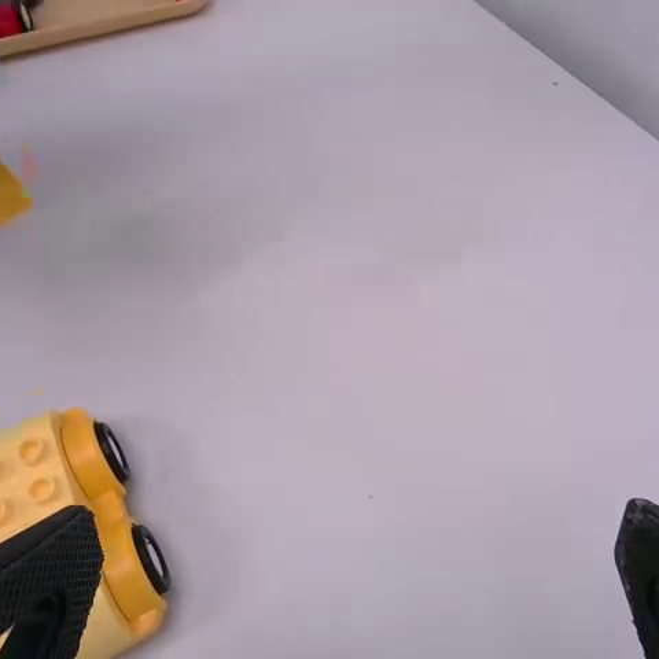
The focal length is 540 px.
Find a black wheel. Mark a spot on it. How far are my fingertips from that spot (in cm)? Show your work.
Where the fingertips would meet: at (357, 533), depth: about 9.5 cm
Black wheel: at (148, 549), depth: about 19.6 cm
Forward = object depth - fingertip depth = 19.6 - 9.5 = 10.1 cm
Right of the fingertips: about -7.6 cm
Down from the fingertips: about 4.4 cm
Straight-line distance = sqrt(forward^2 + right^2 + down^2) = sqrt(10.1^2 + (-7.6)^2 + 4.4^2) = 13.4 cm
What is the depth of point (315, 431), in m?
0.24
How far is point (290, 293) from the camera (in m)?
0.28
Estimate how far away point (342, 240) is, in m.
0.31
